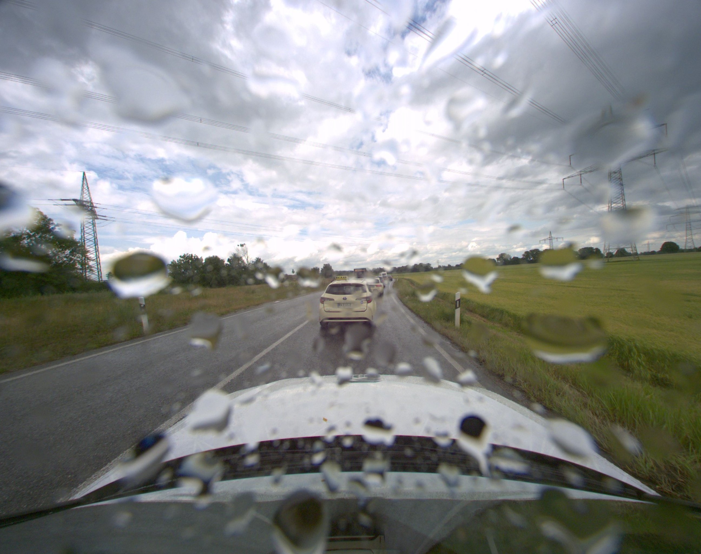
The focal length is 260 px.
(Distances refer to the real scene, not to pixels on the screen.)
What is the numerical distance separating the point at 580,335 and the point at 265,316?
10.7 metres

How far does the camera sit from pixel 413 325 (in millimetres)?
8003

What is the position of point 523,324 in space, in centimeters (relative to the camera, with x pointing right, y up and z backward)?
(660, -189, -1030)

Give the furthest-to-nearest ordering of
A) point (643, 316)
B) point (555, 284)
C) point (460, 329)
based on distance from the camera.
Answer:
point (555, 284), point (643, 316), point (460, 329)

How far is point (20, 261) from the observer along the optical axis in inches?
1268

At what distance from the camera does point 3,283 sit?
106ft

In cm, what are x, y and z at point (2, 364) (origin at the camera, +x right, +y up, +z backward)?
(-712, -178, -529)

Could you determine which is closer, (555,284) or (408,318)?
(408,318)

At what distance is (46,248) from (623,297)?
60.4 m

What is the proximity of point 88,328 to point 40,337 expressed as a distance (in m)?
1.50

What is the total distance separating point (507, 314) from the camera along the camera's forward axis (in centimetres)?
1149

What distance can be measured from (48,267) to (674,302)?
5644 centimetres

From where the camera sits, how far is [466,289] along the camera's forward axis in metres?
26.8

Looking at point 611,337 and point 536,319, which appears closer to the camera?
point 611,337

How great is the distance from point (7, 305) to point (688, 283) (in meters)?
52.3

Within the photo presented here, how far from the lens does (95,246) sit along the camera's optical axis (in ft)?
171

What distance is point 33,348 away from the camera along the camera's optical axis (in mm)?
6949

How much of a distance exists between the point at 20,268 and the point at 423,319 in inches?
1931

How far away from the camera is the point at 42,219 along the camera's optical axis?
35047mm

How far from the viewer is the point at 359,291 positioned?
7.44m

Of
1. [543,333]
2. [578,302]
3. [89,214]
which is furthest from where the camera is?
[89,214]

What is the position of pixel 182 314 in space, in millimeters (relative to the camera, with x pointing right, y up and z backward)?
(-8383, -1865, -12719)

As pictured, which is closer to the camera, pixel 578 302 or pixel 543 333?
pixel 543 333
